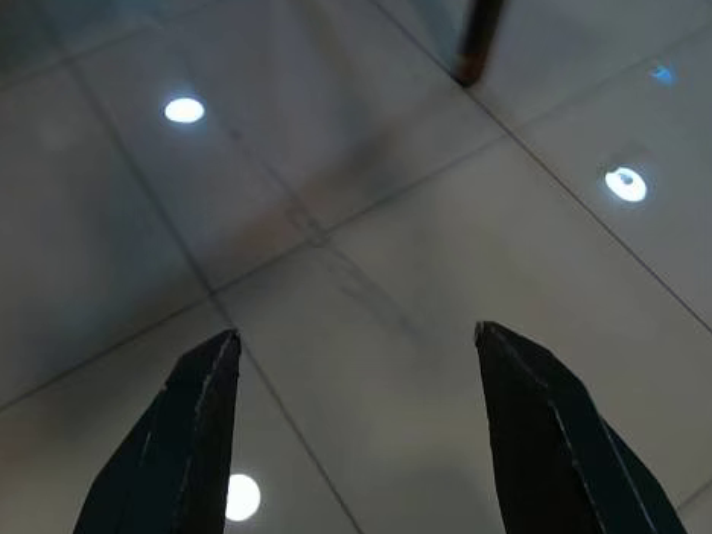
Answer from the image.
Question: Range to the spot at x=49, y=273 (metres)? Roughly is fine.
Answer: ~0.83 metres.

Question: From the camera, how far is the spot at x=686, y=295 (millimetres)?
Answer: ~868 millimetres.

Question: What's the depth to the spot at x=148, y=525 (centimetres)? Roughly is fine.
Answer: ~7 centimetres.

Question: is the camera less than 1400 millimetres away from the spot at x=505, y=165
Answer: Yes.

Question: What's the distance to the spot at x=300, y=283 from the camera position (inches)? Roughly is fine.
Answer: ~33 inches.

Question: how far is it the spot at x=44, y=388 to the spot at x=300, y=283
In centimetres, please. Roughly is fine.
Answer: ~36 centimetres.

